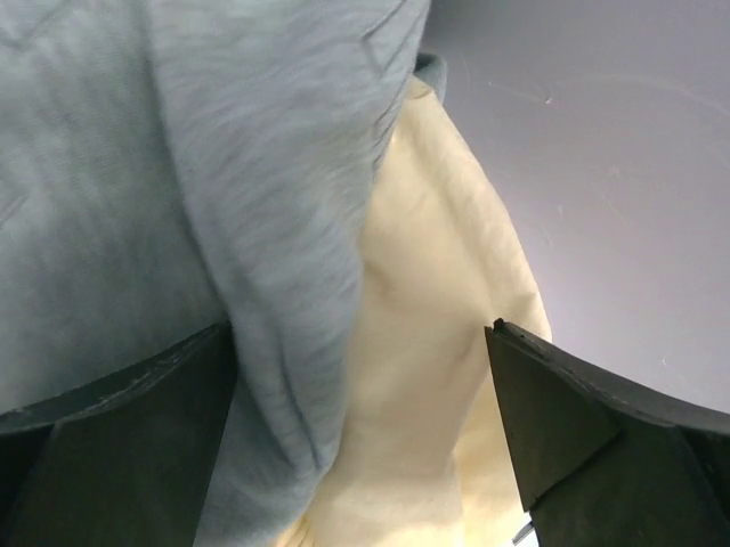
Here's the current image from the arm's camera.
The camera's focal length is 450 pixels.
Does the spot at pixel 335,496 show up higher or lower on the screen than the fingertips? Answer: lower
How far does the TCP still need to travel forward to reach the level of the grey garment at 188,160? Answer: 1.9 centimetres
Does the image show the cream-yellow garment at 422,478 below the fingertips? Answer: yes
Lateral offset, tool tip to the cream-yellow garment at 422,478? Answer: right: 2.0 centimetres
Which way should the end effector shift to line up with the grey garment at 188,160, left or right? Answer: left
